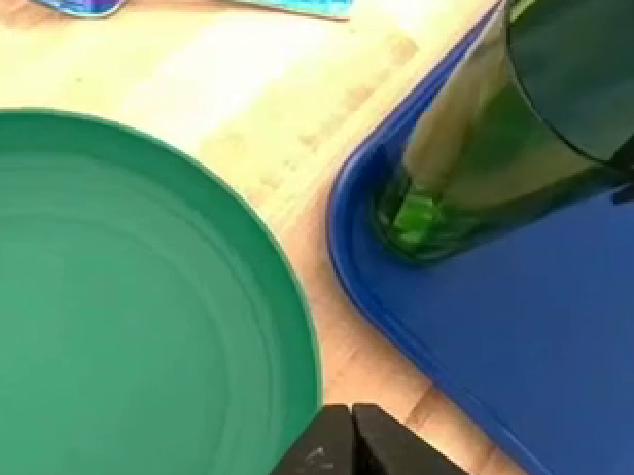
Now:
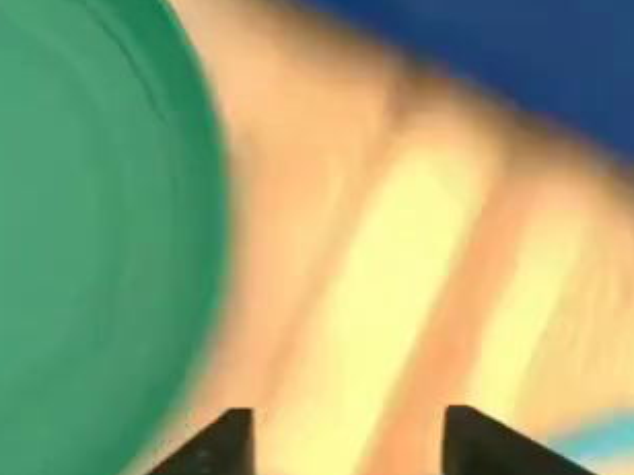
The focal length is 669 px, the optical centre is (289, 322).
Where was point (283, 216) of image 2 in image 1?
hidden
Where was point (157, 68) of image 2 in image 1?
[281, 341]
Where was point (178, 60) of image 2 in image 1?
[301, 344]
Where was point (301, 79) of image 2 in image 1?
[362, 369]
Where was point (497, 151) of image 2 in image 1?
[473, 454]
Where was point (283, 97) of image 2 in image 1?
[348, 378]
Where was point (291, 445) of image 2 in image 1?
out of view
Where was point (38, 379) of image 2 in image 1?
out of view
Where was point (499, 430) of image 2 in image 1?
on the gripper
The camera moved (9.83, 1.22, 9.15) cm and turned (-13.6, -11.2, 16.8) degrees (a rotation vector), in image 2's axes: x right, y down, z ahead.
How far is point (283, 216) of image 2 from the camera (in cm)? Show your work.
In image 1: hidden, so can't triangulate
Estimated depth ~ 25.5 cm
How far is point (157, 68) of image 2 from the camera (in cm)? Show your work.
In image 1: (281, 341)
Lens distortion: small
With the camera's turn undone = (281, 341) rotated by (13.6, 11.2, -16.8) degrees = (395, 163)
Parallax in x = 395 - 157 = 238 px
Pixels from centre = 395 - 289 = 106 px
Depth = (focal length * move right - pixels from centre * move ahead) / parallax = (669 * 9.83 - 106 * 9.15) / 238 = (6576.27 - 969.9) / 238 = 5606.37 / 238 = 23.6 cm
